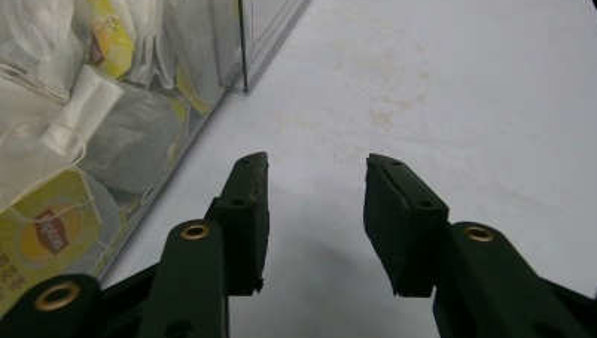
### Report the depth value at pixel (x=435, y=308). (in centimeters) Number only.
7.3

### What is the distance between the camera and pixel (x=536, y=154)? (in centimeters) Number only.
16.0

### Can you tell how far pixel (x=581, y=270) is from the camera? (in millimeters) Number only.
125

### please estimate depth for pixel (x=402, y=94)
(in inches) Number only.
7.1

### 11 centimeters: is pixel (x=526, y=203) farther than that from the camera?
yes

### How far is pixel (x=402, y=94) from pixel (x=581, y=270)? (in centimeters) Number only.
10.9

